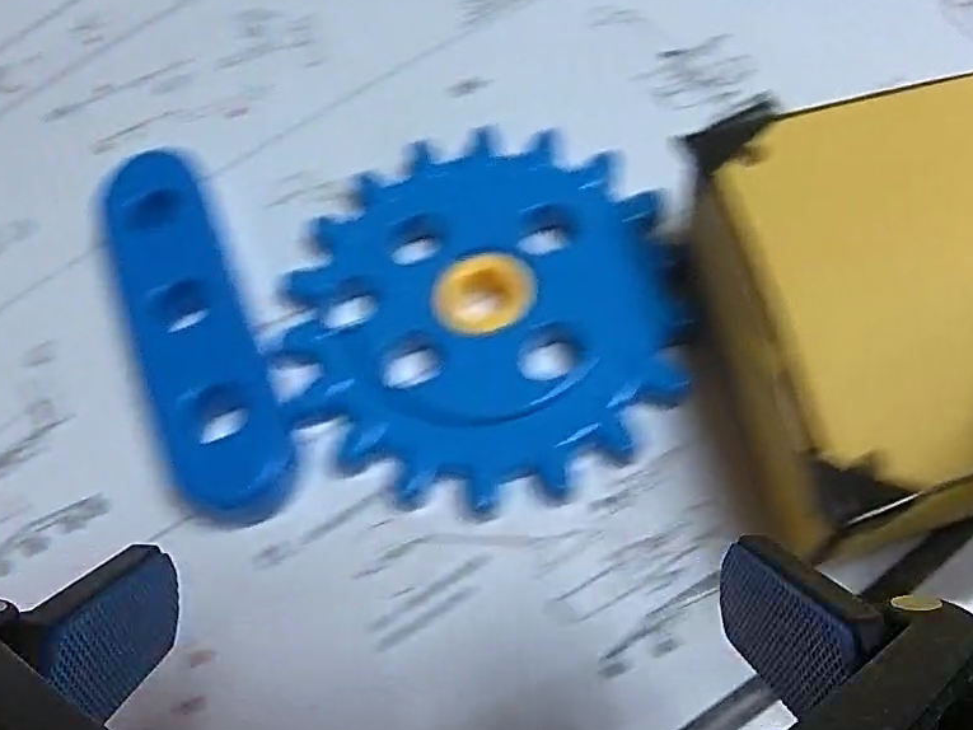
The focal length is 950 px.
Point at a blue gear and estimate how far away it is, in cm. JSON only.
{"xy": [431, 396], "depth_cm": 25.9}
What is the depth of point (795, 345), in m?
0.204
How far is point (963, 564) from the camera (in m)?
0.226
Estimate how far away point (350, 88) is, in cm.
33.7
